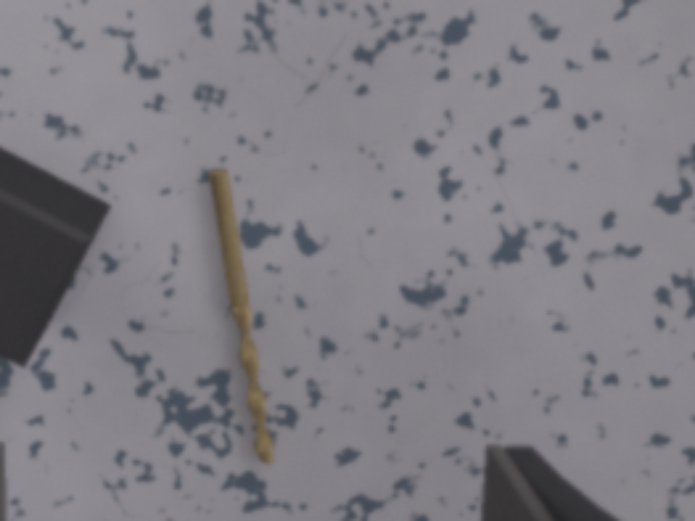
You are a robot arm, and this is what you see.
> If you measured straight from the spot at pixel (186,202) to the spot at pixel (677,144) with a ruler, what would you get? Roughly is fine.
0.11 m
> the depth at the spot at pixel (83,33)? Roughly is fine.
0.19 m
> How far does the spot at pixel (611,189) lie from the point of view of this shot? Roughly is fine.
0.22 m
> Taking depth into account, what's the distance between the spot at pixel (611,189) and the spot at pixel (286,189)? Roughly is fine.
0.07 m
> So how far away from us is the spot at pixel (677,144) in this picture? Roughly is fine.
0.22 m
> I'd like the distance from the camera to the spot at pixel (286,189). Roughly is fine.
0.21 m
